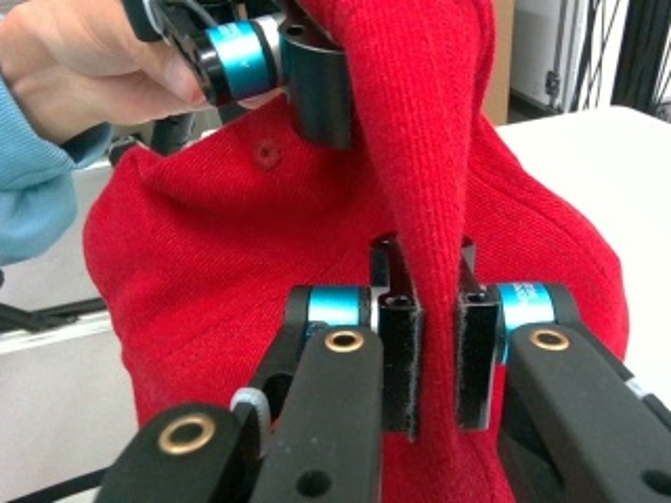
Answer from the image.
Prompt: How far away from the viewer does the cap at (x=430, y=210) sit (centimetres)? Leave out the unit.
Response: 8.3

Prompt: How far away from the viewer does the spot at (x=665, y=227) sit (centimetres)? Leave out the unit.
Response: 34.8

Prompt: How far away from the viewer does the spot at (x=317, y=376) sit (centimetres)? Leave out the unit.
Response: 6.3

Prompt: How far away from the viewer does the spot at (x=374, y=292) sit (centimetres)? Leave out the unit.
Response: 9.1

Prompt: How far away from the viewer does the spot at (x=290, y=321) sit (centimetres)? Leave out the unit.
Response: 8.4

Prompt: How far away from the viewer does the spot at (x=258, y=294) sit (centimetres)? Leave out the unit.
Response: 13.8

